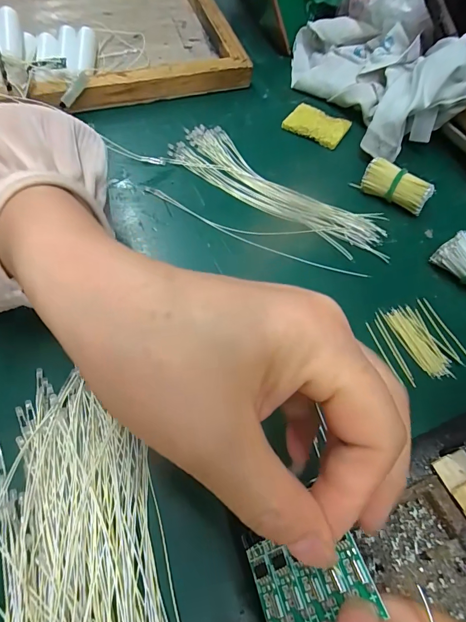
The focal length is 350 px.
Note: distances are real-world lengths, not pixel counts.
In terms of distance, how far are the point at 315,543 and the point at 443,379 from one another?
154 mm

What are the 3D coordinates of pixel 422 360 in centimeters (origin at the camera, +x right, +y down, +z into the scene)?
(11.9, 3.2, 21.8)

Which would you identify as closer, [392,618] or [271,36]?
[392,618]

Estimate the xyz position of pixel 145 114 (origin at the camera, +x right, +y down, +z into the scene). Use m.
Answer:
(-0.083, -0.187, 0.340)

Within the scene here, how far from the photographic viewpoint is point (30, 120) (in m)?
0.162

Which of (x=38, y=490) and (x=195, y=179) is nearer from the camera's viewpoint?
(x=38, y=490)

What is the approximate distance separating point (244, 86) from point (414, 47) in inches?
6.02

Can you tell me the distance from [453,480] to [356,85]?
0.333 meters

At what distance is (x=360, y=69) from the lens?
0.333m

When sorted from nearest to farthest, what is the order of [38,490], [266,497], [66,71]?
[266,497] < [38,490] < [66,71]

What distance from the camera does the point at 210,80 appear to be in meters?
0.348

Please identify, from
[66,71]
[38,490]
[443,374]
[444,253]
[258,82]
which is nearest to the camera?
[38,490]

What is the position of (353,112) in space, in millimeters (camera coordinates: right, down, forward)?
(116, -189, 345)

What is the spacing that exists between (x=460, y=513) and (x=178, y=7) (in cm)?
57.5

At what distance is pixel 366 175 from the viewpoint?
27.7 centimetres

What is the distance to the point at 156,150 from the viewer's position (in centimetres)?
30.3

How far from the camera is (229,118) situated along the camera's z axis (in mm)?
342

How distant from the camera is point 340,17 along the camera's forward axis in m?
0.358

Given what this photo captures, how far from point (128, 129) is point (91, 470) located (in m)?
0.291

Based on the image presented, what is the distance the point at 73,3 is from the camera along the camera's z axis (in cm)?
43.7

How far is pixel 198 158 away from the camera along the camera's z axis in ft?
0.986

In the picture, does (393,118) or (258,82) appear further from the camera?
(258,82)

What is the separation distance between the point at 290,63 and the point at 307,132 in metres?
0.120
